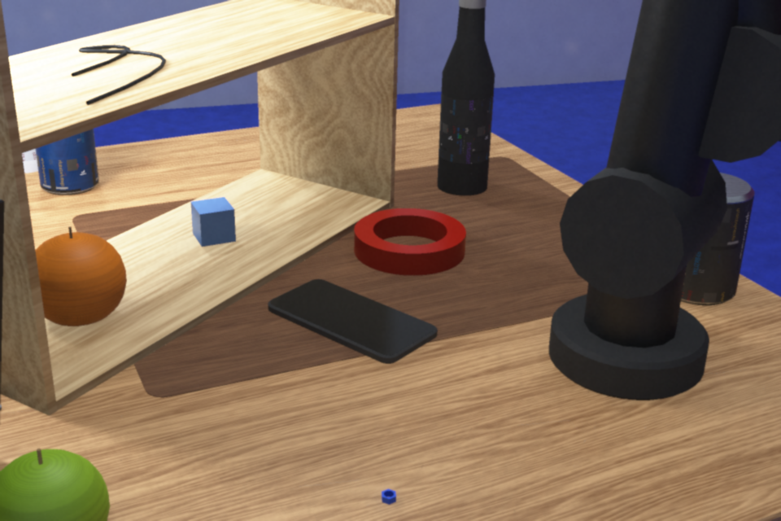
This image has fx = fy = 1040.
sensor-to-phone at pixel (353, 321) distance: 36.2 inches.
the nut at pixel (386, 494) z-depth: 28.1 inches.
line length the nut at pixel (386, 494) to the block at pixel (213, 221): 16.8 inches.
the spot at pixel (80, 17) → the phone at pixel (353, 321) length: 134.5 inches.
the spot at pixel (381, 43) to the spot at pixel (122, 365) dist: 17.9 inches.
camera range to the spot at pixel (407, 28): 172.4 inches.
